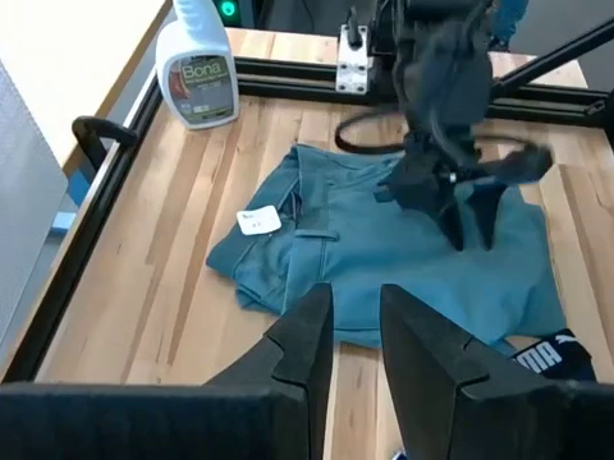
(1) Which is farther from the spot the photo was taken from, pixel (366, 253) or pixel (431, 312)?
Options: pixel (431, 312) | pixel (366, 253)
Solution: pixel (366, 253)
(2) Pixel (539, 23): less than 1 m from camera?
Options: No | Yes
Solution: No
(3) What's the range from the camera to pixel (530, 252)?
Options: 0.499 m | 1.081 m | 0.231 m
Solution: 0.499 m
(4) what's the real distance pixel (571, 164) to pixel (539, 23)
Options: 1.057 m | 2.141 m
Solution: 2.141 m
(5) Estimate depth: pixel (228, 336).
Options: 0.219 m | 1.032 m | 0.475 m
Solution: 0.475 m
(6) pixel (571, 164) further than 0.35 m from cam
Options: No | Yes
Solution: Yes
